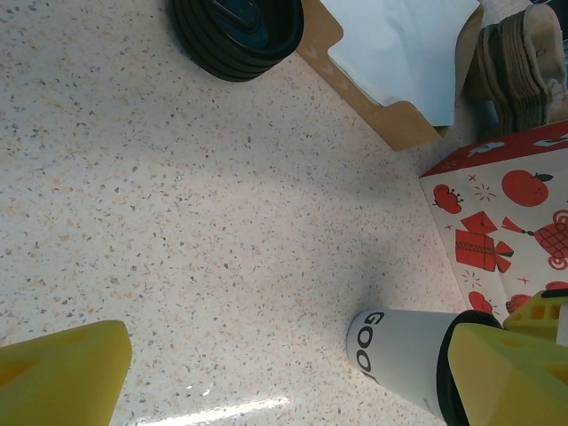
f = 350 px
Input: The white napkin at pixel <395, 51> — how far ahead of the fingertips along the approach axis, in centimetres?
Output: Around 31.9 centimetres forward.
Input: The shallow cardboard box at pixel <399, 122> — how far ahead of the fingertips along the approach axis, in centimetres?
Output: Around 28.4 centimetres forward.
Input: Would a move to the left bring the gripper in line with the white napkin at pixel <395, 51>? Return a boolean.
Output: False
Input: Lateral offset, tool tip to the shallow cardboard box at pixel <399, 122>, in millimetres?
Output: Probably 110 millimetres to the right.
